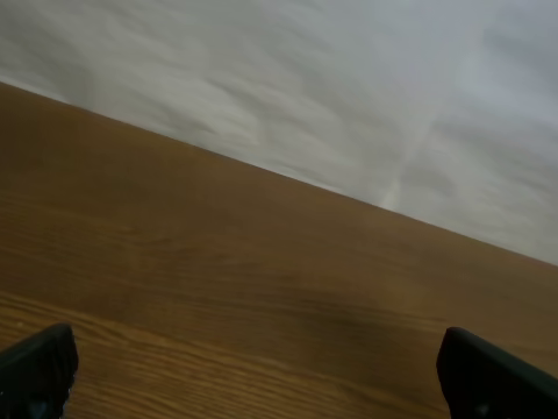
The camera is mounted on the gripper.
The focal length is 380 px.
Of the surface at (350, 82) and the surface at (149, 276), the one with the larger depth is the surface at (350, 82).
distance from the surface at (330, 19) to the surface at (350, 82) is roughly 9.6 cm
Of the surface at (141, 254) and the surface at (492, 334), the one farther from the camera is the surface at (492, 334).
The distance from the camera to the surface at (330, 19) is 54.7 cm.
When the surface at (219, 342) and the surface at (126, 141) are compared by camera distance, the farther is the surface at (126, 141).
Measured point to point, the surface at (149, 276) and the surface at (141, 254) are 3.2 cm apart.
